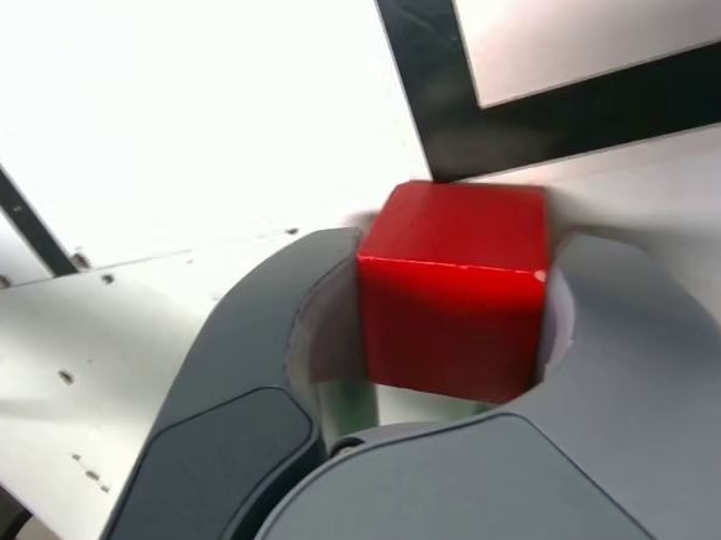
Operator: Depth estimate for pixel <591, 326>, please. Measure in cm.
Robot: It's roughly 7.8 cm from the lens.
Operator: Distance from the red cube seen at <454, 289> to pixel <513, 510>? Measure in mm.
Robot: That's roughly 58 mm.
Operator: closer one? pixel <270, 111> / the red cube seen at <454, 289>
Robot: The red cube seen at <454, 289> is closer.
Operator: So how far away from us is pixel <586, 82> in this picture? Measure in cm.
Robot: Roughly 11.3 cm from the viewpoint.
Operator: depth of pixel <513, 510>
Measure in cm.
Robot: 5.3 cm or so.
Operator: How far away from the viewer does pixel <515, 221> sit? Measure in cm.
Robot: Close to 11.6 cm.
